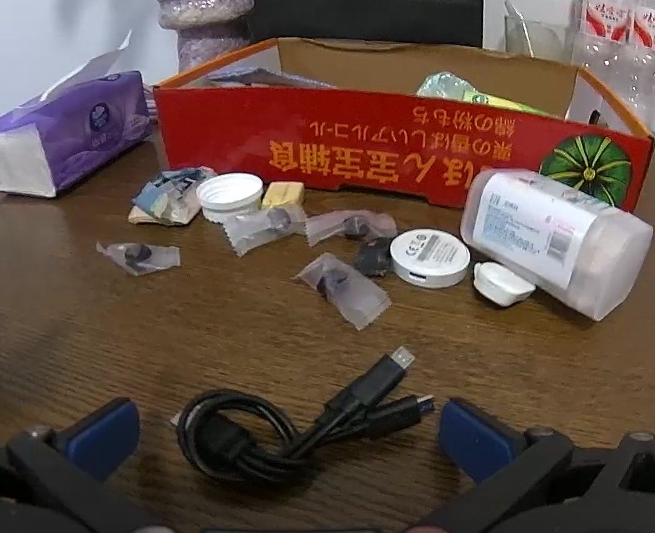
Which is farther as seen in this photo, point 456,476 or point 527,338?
point 527,338

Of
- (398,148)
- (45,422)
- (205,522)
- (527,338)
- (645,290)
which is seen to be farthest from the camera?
(398,148)

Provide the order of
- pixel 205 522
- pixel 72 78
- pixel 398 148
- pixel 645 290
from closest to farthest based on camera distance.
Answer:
pixel 205 522
pixel 645 290
pixel 398 148
pixel 72 78

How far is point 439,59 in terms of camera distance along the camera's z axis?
431 millimetres

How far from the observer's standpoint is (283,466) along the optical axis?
0.133 meters

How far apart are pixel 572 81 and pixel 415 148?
26.3cm

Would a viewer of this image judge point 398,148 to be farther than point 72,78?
No

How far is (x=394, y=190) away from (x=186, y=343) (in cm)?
16.4

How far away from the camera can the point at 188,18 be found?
48.5 centimetres

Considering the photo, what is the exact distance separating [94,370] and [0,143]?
0.260 metres

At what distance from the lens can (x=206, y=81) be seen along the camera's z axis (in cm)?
35.3

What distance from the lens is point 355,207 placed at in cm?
28.8

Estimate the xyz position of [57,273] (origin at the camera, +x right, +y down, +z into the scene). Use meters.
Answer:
(-0.158, 0.003, 0.241)

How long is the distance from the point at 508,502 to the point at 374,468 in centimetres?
8.7

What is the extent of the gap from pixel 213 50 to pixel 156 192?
34.1 cm

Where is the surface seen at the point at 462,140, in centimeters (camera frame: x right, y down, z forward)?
(7.8, -7.3, 25.5)

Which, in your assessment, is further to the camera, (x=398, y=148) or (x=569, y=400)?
(x=398, y=148)

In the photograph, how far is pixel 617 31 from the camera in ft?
1.306

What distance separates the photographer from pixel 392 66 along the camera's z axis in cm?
45.1

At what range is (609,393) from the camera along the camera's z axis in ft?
0.536

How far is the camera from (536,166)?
0.248 metres

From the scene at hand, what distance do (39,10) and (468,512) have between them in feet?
3.263

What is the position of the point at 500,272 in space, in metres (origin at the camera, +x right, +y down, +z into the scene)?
(0.081, 0.002, 0.209)
